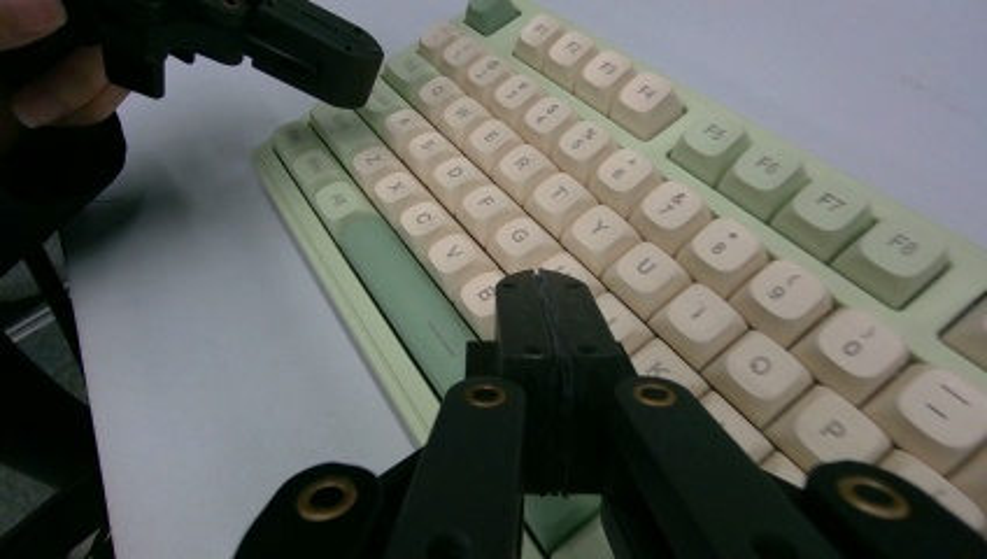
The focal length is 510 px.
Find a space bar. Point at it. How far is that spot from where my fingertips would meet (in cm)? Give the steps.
Where the fingertips would meet: pixel (532, 308), depth ≈ 11.2 cm
Space bar: pixel (422, 317), depth ≈ 14.8 cm
Ahead = object depth − fingertip depth = 14.8 − 11.2 = 3.6 cm
Right of the fingertips ≈ -2.9 cm
Down from the fingertips ≈ 0.5 cm
Total distance = √(ahead² + right² + down²) = √(3.6² + (-2.9)² + 0.5²) = 4.6 cm
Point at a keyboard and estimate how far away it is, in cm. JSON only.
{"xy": [529, 157], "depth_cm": 17.0}
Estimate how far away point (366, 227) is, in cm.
17.2
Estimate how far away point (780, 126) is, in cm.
19.9
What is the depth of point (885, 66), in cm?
20.7
